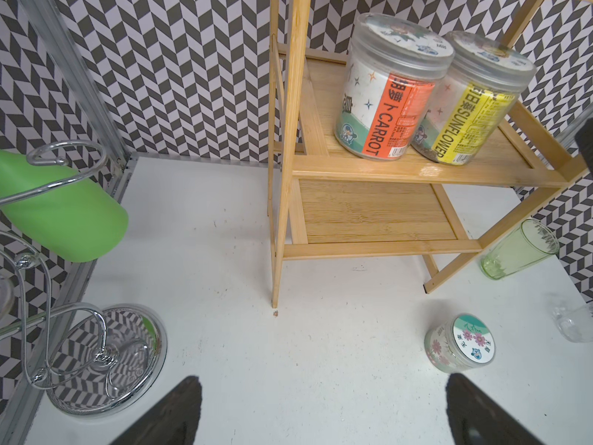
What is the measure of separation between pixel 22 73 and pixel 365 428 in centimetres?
73.7

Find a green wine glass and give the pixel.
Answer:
(57,204)

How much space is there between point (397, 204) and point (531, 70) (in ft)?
0.742

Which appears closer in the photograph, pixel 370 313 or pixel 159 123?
pixel 370 313

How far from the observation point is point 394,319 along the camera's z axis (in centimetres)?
47.3

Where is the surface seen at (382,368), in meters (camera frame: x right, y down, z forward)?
(0.153, 0.244, 0.420)

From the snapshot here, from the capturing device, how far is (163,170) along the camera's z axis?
61.1 centimetres

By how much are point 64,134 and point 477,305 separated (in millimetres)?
884

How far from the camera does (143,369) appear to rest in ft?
1.212

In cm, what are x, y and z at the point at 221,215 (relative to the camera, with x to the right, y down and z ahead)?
(-16.2, -1.0, 55.8)

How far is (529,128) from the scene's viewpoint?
12.71 inches

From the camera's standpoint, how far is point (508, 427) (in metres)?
0.060

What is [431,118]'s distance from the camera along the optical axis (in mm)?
251

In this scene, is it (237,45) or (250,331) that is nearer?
(250,331)

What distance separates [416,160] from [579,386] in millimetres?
603

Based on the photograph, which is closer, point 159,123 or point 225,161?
point 159,123

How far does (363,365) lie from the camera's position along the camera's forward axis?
1.376 ft

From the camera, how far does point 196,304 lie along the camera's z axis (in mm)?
445
